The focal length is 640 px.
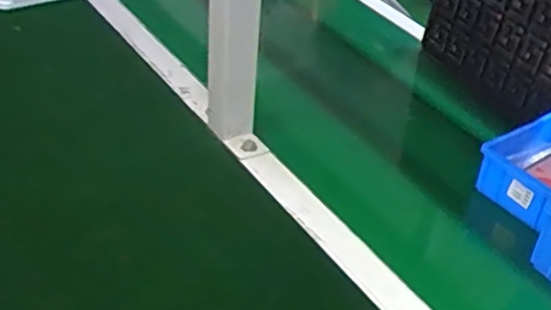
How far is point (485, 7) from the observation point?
92.9 cm

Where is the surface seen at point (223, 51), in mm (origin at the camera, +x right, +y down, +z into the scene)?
(-51, -110, 713)

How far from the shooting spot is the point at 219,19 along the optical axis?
2.270 feet

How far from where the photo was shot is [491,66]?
36.70 inches

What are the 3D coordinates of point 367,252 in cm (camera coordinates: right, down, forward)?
(10.0, 10.4, 66.9)

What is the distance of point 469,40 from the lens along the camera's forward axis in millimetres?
971

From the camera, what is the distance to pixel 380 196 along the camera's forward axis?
1.189 meters

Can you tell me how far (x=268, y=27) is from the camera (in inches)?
89.45

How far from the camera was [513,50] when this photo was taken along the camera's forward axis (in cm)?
89.4

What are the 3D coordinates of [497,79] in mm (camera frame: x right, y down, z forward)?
(335, -114, 923)

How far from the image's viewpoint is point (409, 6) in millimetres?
1337

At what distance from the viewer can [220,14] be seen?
0.690m

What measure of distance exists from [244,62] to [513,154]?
347 millimetres
